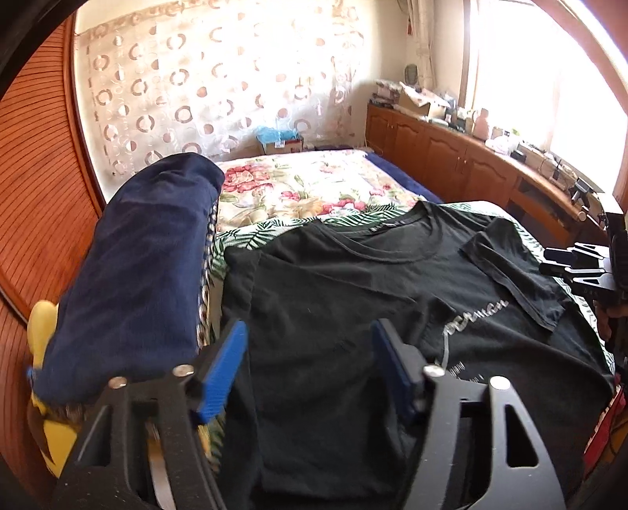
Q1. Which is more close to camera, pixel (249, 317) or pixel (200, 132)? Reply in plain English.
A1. It's pixel (249, 317).

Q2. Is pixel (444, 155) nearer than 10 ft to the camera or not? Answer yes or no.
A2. Yes.

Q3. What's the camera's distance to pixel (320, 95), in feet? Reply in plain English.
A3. Pixel (320, 95) sits about 5.2 ft away.

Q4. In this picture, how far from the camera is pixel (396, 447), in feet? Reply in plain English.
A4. It's about 0.4 ft away.

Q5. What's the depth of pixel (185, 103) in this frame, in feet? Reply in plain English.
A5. Looks like 4.2 ft.

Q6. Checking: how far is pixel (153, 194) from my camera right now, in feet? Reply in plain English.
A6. Depth: 0.6 ft.

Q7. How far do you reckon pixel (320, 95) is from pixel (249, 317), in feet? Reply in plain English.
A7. About 6.4 ft.

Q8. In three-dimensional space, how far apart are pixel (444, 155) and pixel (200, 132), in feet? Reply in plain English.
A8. Around 5.6 ft, point to point.

